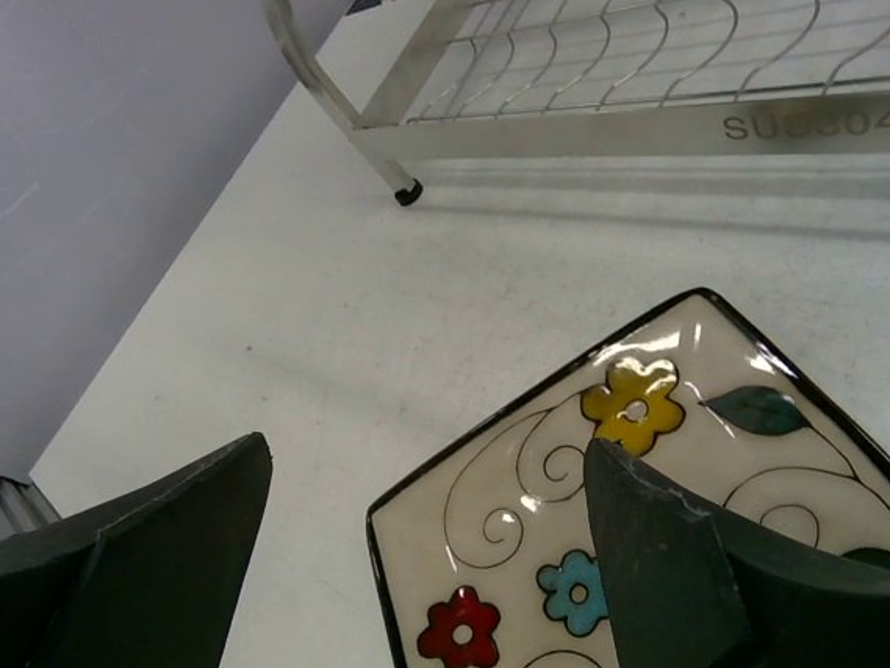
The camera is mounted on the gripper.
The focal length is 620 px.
In this shot, the vertical image direction of the cream floral square plate at (493, 609) with respect to the rack at (493, 77) is down.
The sideways direction that takes the gripper away from the rack at (493, 77) is left.
Horizontal side of the cream floral square plate at (493, 609) where the fingertips appear: left
